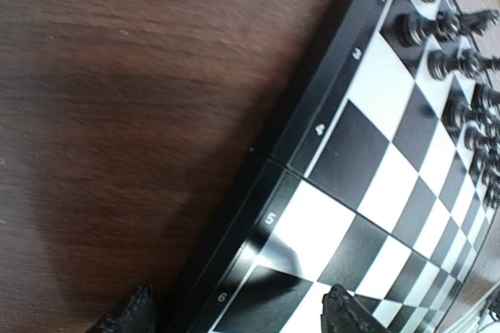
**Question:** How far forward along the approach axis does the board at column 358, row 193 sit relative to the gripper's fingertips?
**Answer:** Around 28 mm to go.

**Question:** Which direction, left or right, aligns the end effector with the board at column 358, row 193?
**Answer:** Hmm, right.

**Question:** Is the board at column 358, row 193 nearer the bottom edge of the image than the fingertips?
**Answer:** No.

